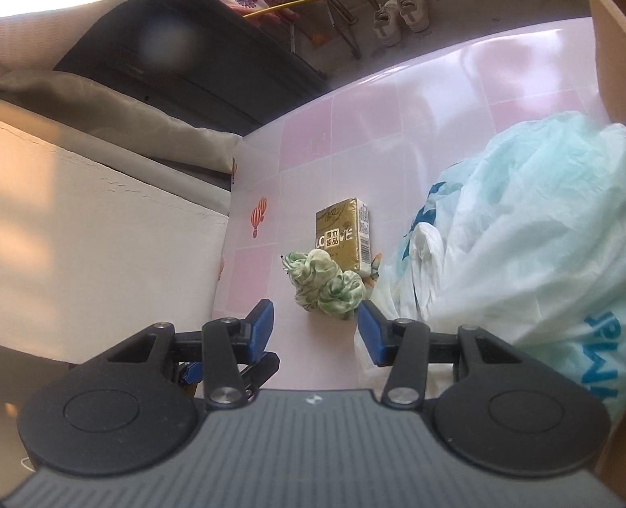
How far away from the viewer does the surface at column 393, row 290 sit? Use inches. Around 8.2 inches.
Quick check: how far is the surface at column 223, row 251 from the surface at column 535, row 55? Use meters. About 0.511 meters apart.
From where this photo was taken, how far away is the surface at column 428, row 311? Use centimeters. That's 16.4 centimeters.
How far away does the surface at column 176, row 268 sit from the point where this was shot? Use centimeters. That's 41.6 centimeters.
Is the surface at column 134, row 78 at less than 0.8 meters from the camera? Yep
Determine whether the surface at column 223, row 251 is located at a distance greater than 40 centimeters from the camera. Yep
